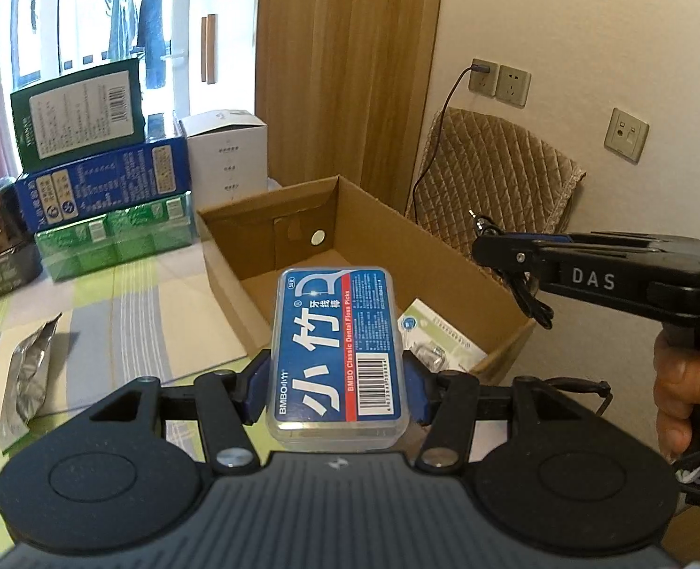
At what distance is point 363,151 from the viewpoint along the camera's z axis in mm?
867

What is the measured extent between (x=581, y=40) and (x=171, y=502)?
835 millimetres

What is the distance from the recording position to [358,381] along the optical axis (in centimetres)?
12.7

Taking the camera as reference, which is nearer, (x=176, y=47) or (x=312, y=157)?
(x=312, y=157)

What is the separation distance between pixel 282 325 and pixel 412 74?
88.7cm

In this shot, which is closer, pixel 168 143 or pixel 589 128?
pixel 168 143

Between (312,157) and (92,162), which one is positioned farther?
(312,157)

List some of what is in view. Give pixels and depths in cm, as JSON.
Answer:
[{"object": "desk", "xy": [124, 311], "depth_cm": 41.1}, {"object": "floss box", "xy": [338, 348], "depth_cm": 13.5}]

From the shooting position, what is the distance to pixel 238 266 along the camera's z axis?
463 mm

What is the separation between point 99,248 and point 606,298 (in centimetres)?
58.3

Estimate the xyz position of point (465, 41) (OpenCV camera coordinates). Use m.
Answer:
(0.296, -0.605, 0.693)

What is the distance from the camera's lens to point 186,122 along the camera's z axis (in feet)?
1.626

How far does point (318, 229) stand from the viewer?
1.698ft

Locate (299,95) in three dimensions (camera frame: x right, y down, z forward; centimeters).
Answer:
(-10.8, -40.5, 67.3)

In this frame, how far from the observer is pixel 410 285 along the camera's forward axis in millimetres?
440

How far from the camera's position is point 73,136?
0.330 m

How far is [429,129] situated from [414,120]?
1.94 inches

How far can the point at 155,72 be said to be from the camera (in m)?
1.443
